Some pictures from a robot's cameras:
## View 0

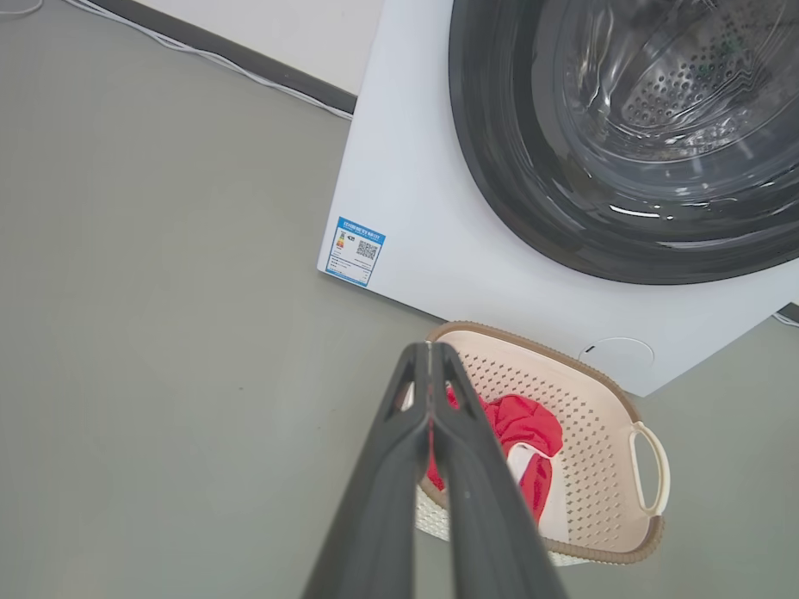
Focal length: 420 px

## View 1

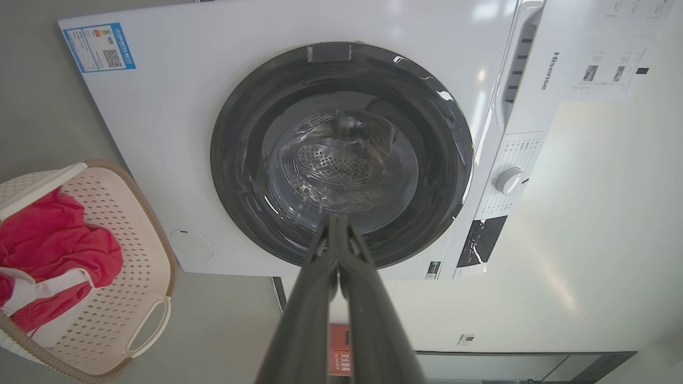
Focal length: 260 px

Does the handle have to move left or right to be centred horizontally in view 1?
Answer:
Right.
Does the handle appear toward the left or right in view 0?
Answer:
Right.
